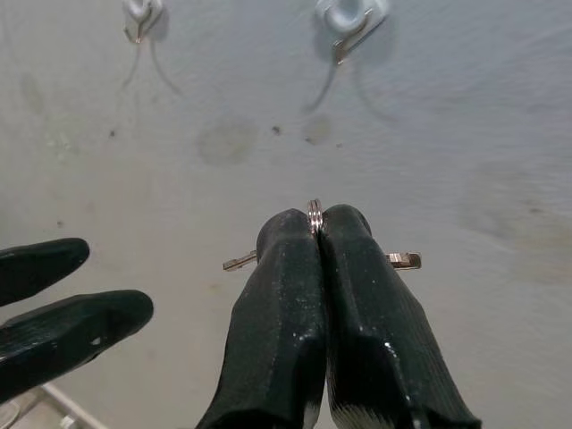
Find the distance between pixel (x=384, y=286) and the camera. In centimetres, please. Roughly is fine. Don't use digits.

six centimetres

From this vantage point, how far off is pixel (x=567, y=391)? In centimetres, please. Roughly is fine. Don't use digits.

twenty-seven centimetres

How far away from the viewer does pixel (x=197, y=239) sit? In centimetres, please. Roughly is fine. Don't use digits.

forty-three centimetres

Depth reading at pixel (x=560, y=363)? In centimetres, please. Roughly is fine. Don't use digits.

twenty-seven centimetres

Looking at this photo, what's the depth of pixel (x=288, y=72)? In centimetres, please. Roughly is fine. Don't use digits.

thirty centimetres

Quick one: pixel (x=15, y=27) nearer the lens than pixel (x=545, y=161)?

no

